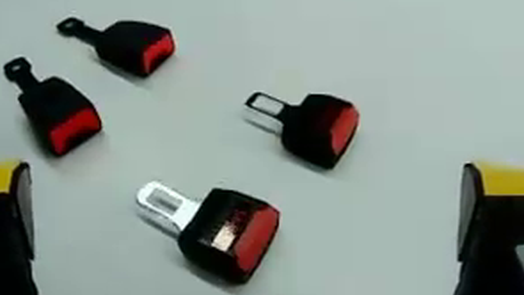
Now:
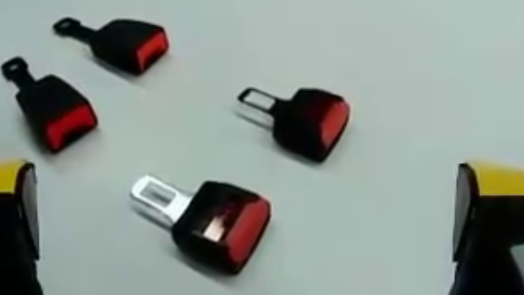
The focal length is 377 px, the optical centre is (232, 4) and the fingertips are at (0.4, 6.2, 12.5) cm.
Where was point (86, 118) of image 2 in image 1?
[90, 121]
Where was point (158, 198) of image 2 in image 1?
[165, 205]
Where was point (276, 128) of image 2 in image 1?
[284, 134]
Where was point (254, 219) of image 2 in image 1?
[263, 227]
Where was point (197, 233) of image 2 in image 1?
[205, 241]
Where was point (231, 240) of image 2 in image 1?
[240, 249]
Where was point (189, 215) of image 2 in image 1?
[196, 223]
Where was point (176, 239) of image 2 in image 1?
[183, 247]
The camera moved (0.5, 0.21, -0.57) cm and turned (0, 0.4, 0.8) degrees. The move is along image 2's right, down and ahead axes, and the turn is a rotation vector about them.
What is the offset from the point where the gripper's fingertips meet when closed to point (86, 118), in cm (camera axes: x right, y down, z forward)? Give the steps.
In image 1: (90, 121)
Lens distortion: too large to triangulate
Estimated depth ≈ 28.1 cm
Right of the camera ≈ -11.9 cm
Down from the camera ≈ 9.3 cm
From the fingertips = (right, down, depth) - fingertips = (-11.9, 9.3, 28.1) - (0.4, 6.2, 12.5) = (-12.3, 3.1, 15.6) cm
Would the fingertips close on that exact spot? no
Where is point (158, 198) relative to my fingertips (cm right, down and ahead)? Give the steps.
In image 1: (165, 205)
Lens distortion: too large to triangulate
Estimated depth ≈ 22.9 cm
Right of the camera ≈ -5.0 cm
Down from the camera ≈ 13.3 cm
From the fingertips = (right, down, depth) - fingertips = (-5.0, 13.3, 22.9) - (0.4, 6.2, 12.5) = (-5.4, 7.1, 10.4) cm
Would the fingertips close on that exact spot? no
